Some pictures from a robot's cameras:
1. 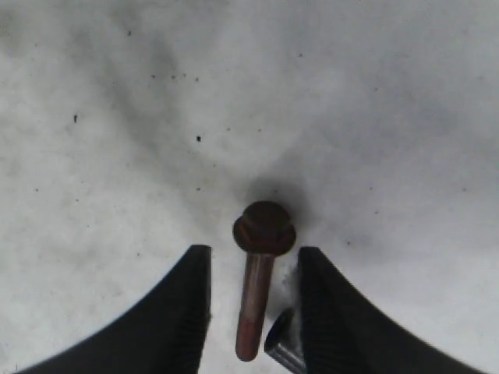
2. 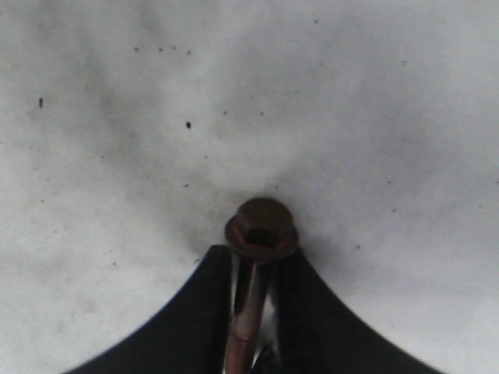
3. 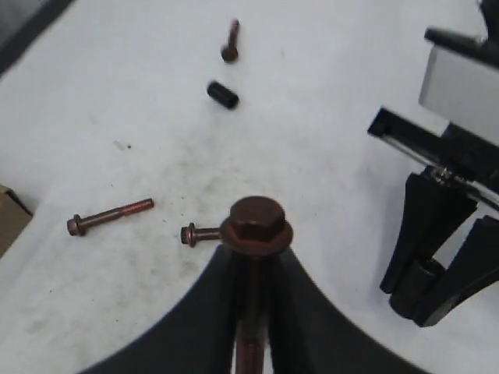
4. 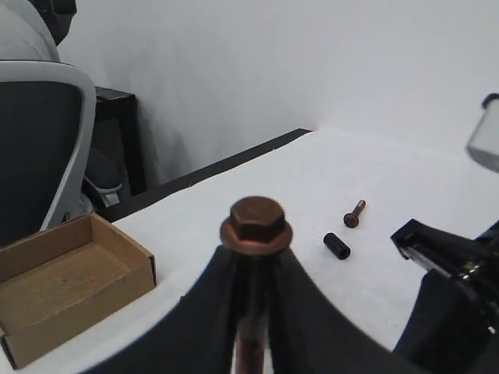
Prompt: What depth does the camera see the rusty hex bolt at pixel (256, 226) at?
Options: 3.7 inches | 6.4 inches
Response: 3.7 inches

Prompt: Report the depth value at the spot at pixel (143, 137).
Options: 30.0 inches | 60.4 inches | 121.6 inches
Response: 60.4 inches

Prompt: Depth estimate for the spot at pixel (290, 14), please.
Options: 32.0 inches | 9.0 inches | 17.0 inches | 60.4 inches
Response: 32.0 inches

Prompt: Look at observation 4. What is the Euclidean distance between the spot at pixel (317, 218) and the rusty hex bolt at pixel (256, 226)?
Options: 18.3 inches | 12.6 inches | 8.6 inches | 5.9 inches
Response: 18.3 inches

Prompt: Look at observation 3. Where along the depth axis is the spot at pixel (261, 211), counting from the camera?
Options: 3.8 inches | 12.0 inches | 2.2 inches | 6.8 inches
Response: 3.8 inches

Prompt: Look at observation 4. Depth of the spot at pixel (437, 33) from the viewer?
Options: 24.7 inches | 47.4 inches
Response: 24.7 inches

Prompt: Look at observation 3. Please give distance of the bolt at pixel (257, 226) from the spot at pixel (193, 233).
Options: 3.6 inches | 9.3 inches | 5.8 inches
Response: 9.3 inches

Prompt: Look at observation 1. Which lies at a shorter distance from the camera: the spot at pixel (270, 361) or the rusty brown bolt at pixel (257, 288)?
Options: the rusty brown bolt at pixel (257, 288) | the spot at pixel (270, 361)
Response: the rusty brown bolt at pixel (257, 288)

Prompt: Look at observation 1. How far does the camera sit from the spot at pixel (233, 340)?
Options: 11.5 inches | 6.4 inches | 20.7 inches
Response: 6.4 inches

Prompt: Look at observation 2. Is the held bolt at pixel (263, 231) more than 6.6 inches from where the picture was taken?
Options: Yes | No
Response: No

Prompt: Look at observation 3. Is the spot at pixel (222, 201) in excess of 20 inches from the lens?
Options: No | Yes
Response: No

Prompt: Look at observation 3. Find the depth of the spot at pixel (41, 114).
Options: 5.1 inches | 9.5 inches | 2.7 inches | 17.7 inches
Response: 17.7 inches

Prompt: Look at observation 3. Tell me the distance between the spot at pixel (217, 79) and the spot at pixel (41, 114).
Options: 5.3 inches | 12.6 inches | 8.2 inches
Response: 8.2 inches

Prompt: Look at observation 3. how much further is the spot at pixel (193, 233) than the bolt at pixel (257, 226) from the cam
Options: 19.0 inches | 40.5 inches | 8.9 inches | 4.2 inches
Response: 8.9 inches

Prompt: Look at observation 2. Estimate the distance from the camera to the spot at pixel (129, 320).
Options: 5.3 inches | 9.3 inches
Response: 5.3 inches

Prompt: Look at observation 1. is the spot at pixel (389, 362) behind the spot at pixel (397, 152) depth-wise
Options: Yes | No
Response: No

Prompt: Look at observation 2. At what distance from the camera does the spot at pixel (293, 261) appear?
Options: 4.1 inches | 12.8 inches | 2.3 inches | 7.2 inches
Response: 4.1 inches

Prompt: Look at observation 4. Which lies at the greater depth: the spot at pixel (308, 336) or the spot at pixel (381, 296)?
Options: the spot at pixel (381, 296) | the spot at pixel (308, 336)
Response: the spot at pixel (381, 296)

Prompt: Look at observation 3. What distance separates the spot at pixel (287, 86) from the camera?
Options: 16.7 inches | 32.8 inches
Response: 16.7 inches

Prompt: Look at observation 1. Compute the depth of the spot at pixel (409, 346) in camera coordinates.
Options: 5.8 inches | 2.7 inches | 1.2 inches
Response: 2.7 inches

